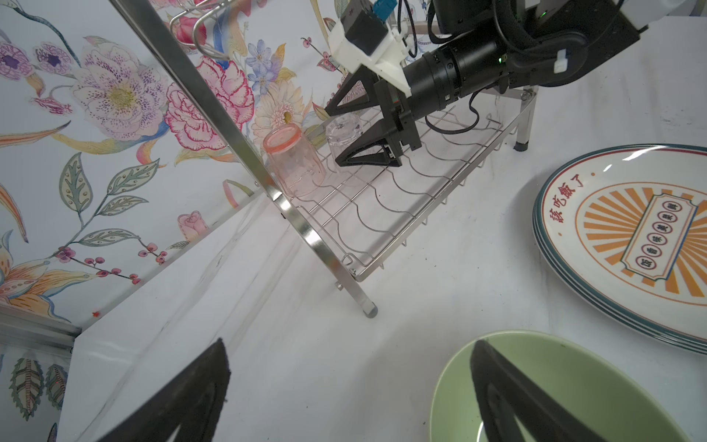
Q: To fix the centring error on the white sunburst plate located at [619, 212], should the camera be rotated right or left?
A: right
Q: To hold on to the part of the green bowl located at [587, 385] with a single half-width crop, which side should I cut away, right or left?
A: left
